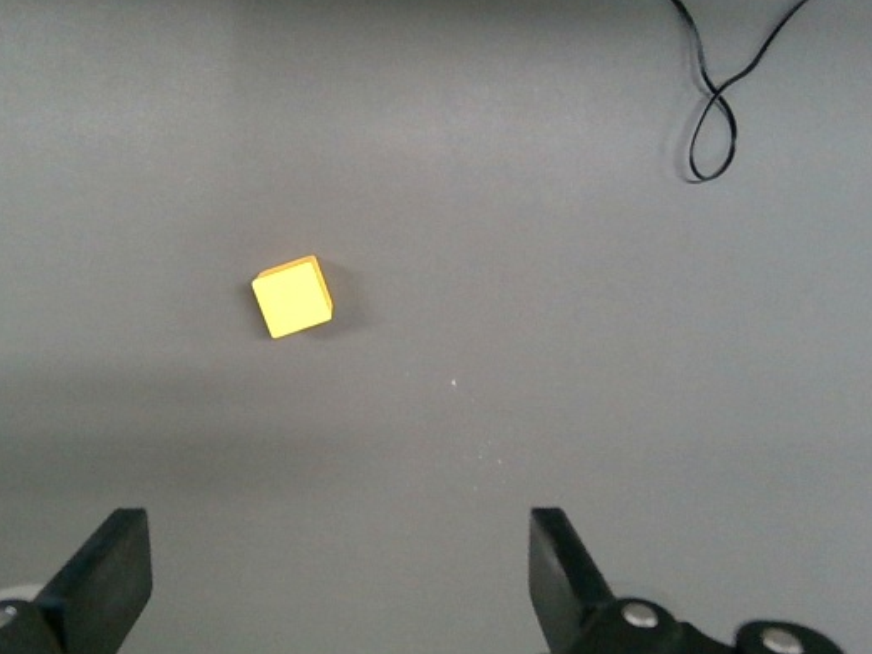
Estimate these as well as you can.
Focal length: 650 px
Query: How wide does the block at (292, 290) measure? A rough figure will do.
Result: Approx. 5 centimetres.
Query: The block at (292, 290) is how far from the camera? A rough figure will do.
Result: Approx. 51 centimetres.
